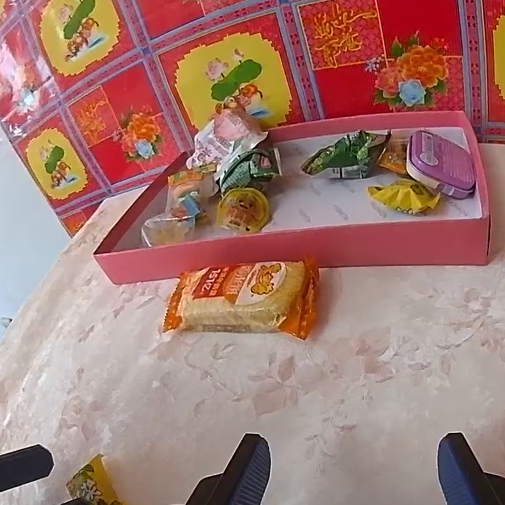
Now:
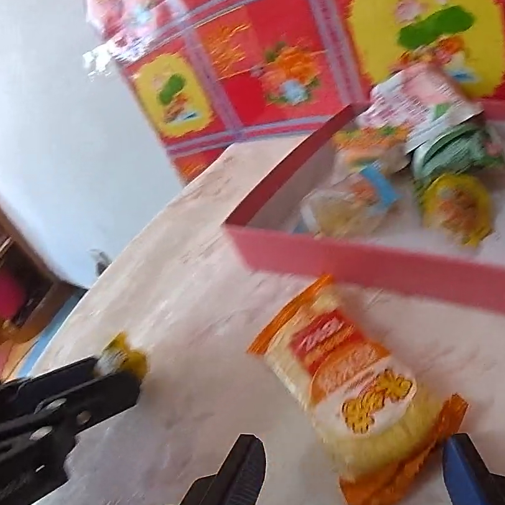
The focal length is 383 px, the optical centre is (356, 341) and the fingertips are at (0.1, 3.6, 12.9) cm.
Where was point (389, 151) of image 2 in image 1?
[202, 181]
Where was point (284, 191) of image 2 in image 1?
[136, 225]
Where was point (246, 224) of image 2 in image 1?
[109, 252]
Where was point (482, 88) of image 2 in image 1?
[275, 119]
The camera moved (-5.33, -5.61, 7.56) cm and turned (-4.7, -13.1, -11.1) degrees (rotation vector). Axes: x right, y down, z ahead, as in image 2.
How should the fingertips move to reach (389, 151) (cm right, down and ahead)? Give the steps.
Match in image 1: (202, 181)
Lens distortion: too large to triangulate
Depth: about 21.0 cm
Right of the camera: about 2.0 cm
Down from the camera: about -11.5 cm
Offset = (right, down, depth) - fingertips = (2.0, -11.5, 21.0) - (0.1, 3.6, 12.9) = (1.9, -15.1, 8.1) cm
Between the fingers? no
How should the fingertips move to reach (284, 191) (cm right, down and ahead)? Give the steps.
Match in image 1: (136, 225)
Lens distortion: too large to triangulate
Depth: about 23.1 cm
Right of the camera: about -4.7 cm
Down from the camera: about -9.7 cm
Offset = (right, down, depth) - fingertips = (-4.7, -9.7, 23.1) - (0.1, 3.6, 12.9) = (-4.8, -13.3, 10.2) cm
Between the fingers? no
